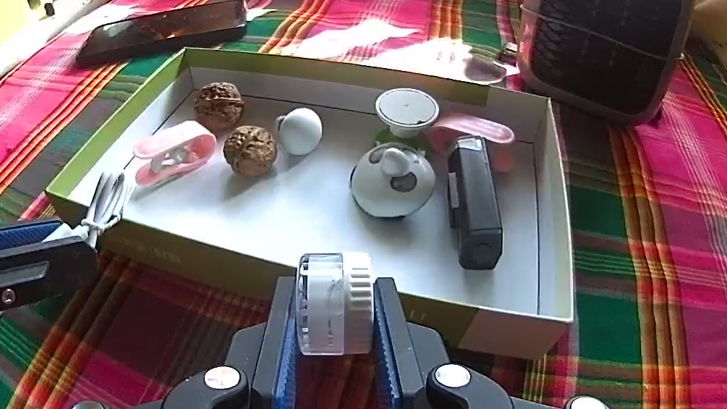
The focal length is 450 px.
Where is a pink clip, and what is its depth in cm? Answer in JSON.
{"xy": [171, 153], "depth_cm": 23.2}
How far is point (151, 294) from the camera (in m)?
0.193
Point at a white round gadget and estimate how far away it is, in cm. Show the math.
Pixel: (335, 283)
Endpoints: (333, 253), (335, 355)
Span in the image = sqrt((335 - 333)**2 + (355 - 253)**2) = 102 px
Real span ~ 2.6 cm
Distance = focal length * real span / span in the image = 450 * 2.6 / 102 = 11.5 cm
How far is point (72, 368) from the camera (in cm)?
16.3
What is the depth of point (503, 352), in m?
0.162
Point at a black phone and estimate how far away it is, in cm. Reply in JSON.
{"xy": [202, 25], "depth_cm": 36.5}
